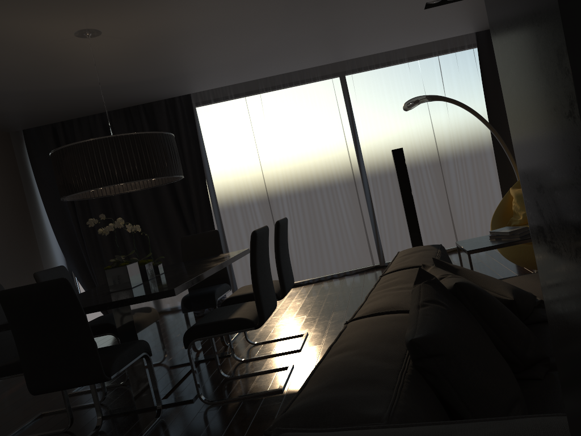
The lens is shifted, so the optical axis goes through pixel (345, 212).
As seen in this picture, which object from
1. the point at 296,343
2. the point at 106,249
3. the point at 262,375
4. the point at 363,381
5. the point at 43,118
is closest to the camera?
the point at 363,381

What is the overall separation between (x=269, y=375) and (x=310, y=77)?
13.1 feet

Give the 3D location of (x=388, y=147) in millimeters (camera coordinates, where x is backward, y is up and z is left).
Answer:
(-6217, 811, -543)

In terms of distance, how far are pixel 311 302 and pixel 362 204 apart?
1.60 metres

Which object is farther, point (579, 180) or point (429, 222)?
point (429, 222)

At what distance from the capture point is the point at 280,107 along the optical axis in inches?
241

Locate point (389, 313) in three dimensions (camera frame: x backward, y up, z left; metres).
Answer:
(-1.62, -0.33, -0.14)

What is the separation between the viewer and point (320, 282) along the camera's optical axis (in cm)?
622

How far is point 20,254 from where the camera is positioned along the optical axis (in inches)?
212

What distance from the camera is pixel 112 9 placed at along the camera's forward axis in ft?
10.3

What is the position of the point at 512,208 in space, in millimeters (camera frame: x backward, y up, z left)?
(-4801, 48, -1603)

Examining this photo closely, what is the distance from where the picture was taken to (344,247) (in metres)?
6.25

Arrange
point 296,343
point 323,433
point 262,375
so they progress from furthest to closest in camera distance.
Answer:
point 296,343 → point 262,375 → point 323,433

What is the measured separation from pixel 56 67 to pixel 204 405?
9.43 feet

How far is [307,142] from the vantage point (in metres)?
6.17

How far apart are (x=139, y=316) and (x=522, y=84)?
10.9 ft

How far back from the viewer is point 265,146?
20.3ft

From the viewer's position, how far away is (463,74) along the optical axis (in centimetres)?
621

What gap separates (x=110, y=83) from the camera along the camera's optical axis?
466 cm

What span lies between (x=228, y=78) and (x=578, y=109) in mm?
5549

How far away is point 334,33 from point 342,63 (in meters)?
1.56

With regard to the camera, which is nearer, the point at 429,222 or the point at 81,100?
the point at 81,100

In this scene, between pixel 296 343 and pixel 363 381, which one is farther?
pixel 296 343
